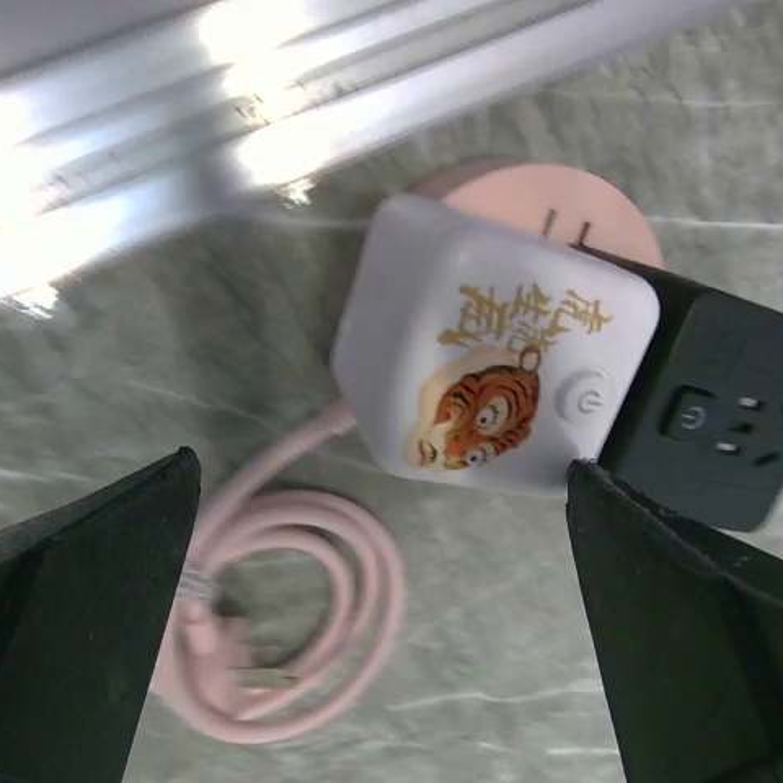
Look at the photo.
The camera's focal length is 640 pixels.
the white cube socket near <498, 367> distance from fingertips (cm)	3.8
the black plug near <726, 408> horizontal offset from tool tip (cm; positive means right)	+8.4
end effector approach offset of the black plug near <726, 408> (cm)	1.6
